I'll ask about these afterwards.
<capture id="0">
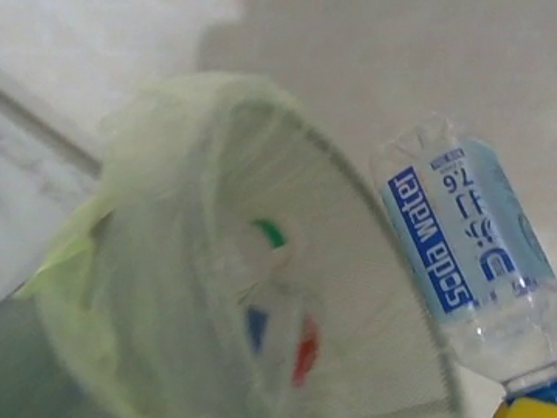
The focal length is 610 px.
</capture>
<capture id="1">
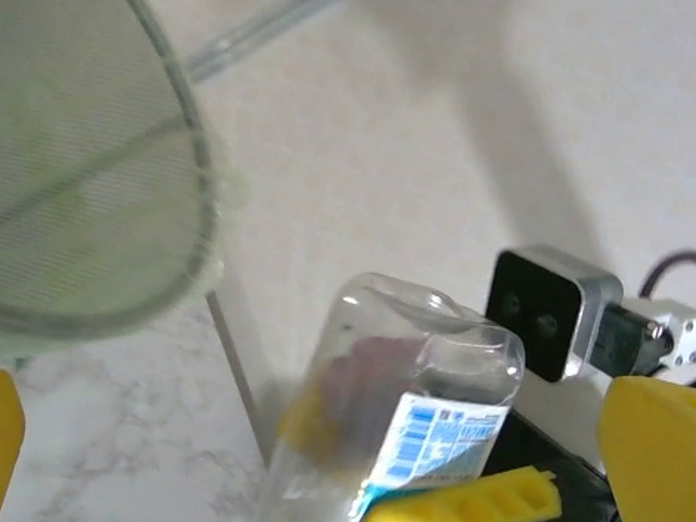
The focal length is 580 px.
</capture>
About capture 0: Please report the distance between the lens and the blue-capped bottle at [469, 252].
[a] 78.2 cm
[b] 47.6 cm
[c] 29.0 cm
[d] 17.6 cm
[c]
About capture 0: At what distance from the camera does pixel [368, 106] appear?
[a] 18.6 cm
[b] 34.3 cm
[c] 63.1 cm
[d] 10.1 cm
[c]
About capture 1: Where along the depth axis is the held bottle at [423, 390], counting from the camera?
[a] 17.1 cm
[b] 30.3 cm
[a]
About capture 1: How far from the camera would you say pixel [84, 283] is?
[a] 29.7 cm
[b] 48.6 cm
[a]
